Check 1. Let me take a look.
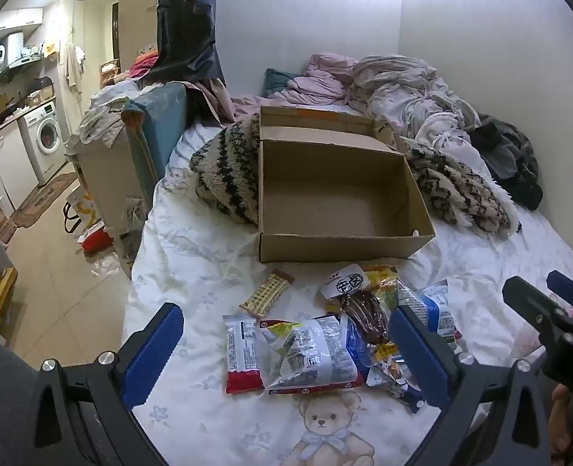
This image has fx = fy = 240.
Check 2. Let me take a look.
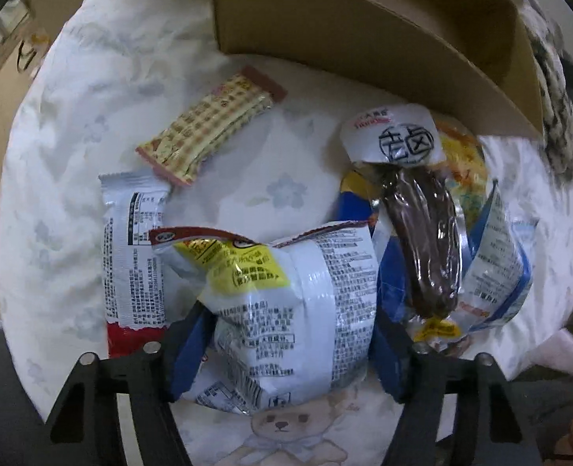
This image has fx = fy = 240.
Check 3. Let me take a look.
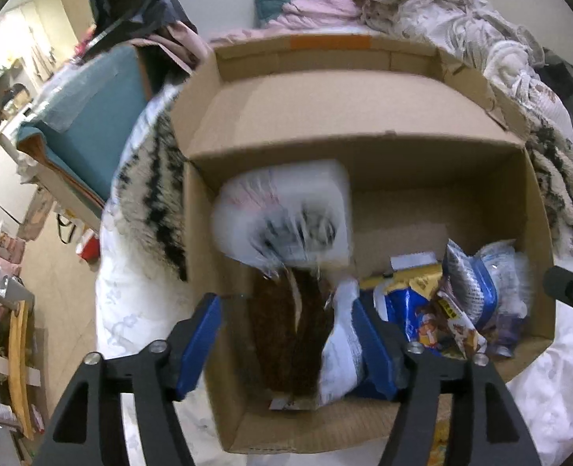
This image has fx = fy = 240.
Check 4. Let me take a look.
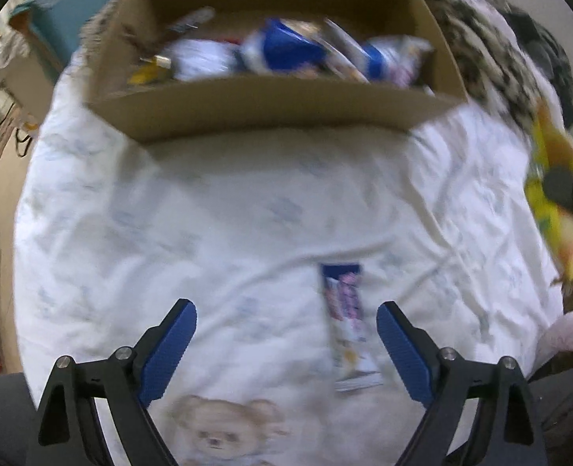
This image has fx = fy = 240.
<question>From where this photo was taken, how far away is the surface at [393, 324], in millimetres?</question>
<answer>89</answer>
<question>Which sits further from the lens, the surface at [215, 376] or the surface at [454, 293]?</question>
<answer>surface at [454, 293]</answer>
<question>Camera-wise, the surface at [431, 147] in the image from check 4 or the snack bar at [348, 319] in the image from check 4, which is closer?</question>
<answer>snack bar at [348, 319] in the image from check 4</answer>
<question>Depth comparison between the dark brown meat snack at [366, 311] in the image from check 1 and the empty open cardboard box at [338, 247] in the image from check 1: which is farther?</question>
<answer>empty open cardboard box</answer>
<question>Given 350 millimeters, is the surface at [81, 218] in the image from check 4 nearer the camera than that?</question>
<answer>yep</answer>
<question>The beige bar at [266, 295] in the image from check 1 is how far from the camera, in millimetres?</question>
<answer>329</answer>
